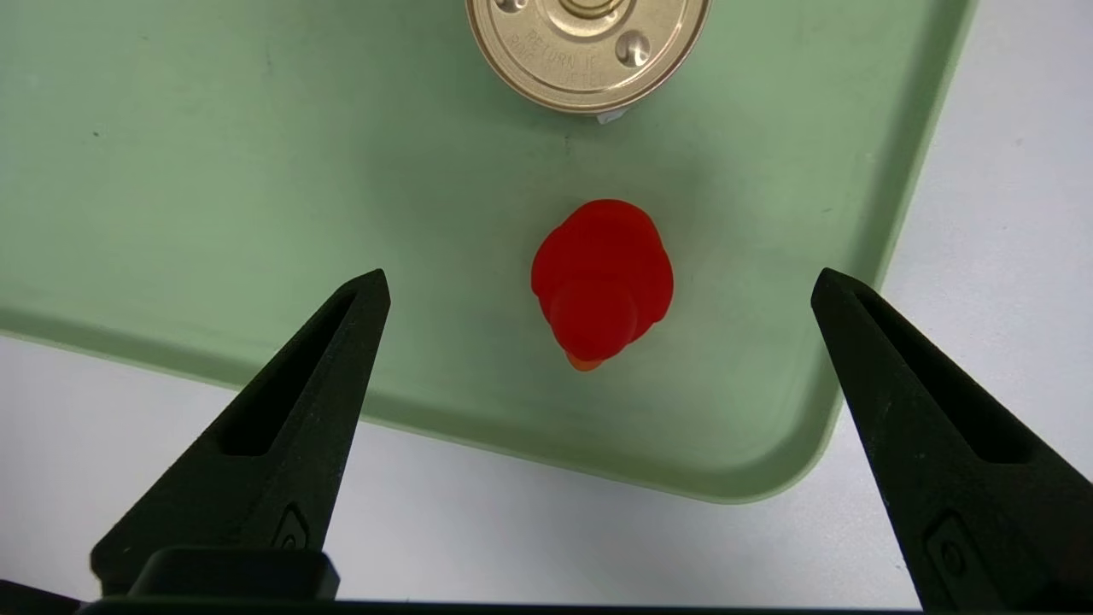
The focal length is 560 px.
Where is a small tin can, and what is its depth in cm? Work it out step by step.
Pixel: (582, 54)
Edge pixels: (488, 60), (683, 60)
Apparent size = 683 - 488 = 195 px
True size ≈ 5.4 cm
Depth = focal length · true size / apparent size = 560 · 5.4 / 195 = 15.5 cm
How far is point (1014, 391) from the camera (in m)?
0.19
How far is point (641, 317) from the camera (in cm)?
17.9
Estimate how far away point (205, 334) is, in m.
0.23
